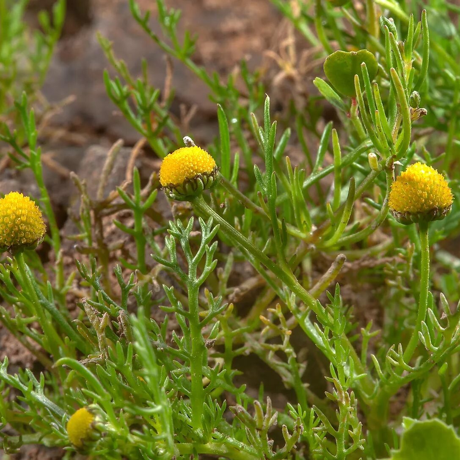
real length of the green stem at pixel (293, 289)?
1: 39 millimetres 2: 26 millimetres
1
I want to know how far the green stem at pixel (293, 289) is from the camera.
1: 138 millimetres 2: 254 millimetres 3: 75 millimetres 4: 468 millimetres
1
